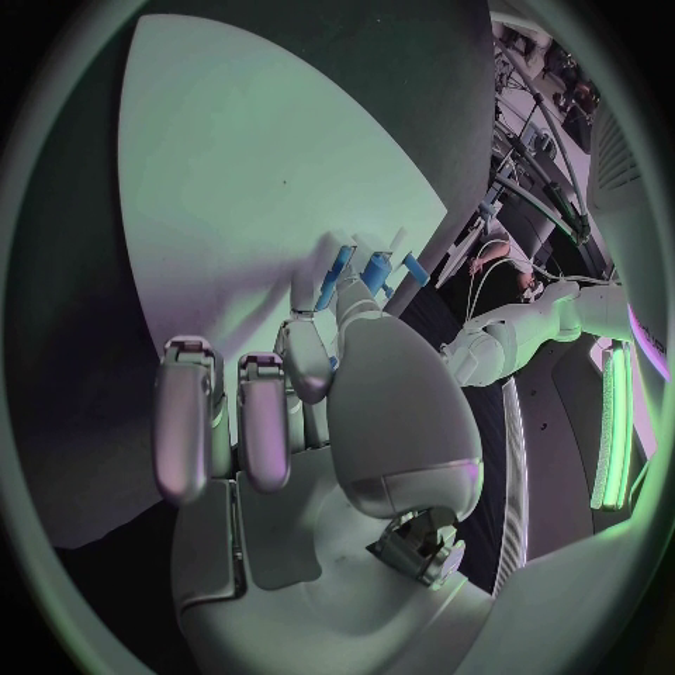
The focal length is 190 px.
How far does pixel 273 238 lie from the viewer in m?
0.09

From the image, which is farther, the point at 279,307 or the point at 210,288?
the point at 279,307

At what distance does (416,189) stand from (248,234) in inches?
6.44

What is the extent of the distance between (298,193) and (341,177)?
2.8 centimetres

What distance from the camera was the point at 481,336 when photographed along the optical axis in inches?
11.58

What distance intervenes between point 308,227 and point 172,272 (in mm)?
74

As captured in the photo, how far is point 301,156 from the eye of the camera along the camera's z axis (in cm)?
6.9

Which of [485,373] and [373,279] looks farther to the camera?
[485,373]

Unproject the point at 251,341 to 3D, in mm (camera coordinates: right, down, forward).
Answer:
(-62, 3, 136)

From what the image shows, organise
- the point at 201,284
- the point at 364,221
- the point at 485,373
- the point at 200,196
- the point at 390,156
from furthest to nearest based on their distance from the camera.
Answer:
the point at 485,373 → the point at 364,221 → the point at 390,156 → the point at 201,284 → the point at 200,196

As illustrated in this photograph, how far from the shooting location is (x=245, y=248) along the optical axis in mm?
83

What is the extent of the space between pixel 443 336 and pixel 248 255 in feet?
7.05

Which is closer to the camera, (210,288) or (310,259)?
(210,288)

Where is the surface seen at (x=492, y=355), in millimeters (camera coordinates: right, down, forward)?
(298, 27, 277)

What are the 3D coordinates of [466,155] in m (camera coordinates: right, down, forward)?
(0.187, -0.204, 0.178)

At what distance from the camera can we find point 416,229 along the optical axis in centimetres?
22.1

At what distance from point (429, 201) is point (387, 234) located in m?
0.09

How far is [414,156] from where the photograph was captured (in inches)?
4.67

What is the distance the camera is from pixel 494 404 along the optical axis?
5.843 feet

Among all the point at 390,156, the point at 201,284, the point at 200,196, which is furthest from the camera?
the point at 390,156

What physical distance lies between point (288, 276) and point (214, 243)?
0.06 metres

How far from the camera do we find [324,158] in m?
0.08

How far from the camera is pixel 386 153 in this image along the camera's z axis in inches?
3.89
